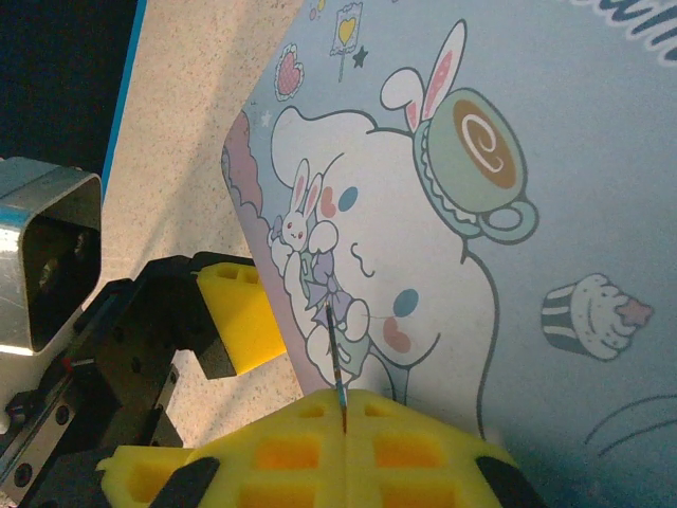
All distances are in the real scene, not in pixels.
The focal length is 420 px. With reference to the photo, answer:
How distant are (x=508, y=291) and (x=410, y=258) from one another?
2.5cm

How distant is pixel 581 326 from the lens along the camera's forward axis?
0.07 m

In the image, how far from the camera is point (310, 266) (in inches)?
4.87

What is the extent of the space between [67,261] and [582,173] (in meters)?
0.13

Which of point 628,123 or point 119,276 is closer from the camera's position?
point 628,123

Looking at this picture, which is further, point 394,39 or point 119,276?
point 119,276

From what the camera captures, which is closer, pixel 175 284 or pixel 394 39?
pixel 394 39

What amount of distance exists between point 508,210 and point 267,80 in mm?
111

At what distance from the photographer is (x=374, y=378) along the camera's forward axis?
101 millimetres

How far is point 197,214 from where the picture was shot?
349 mm

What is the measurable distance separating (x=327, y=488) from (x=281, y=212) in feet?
0.31

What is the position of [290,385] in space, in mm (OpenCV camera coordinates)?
(-29, 74, 242)

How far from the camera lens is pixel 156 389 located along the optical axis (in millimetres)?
174

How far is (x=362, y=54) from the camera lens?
11.6 cm

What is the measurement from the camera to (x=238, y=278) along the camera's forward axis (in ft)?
0.61

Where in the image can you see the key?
(335, 355)

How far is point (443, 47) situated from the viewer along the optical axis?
95 mm

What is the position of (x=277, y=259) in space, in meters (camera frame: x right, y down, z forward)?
(-0.020, 0.001, 0.136)
